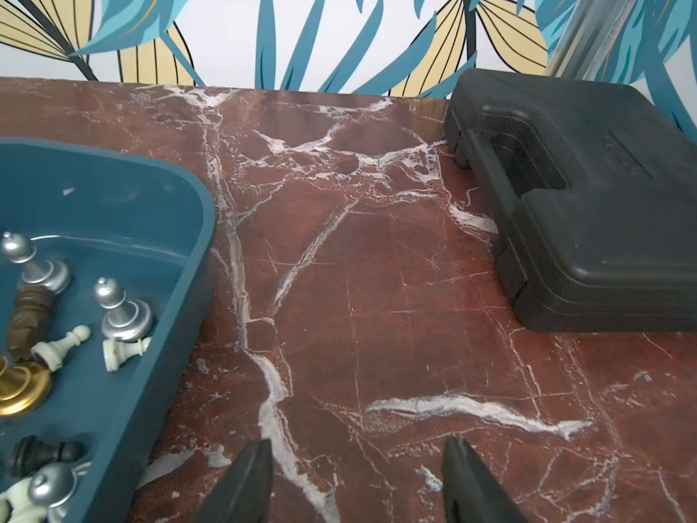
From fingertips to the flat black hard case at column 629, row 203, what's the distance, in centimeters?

23.9 cm

